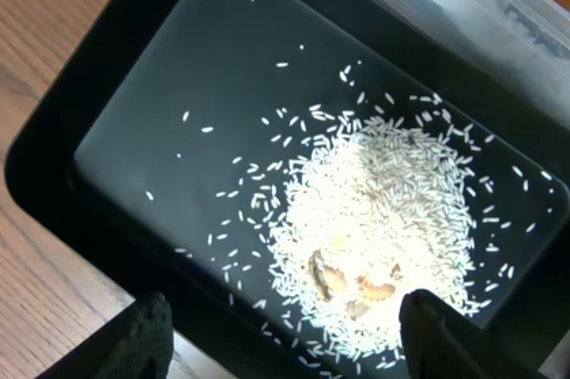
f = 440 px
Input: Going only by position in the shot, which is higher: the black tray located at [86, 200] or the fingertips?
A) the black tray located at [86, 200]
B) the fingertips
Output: A)
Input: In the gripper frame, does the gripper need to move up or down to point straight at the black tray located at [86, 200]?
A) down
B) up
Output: A)
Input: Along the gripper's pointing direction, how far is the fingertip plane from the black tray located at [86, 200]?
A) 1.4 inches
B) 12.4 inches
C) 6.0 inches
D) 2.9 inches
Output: C)
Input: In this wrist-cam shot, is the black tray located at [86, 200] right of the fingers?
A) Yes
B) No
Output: B)
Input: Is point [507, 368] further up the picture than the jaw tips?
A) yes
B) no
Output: B)
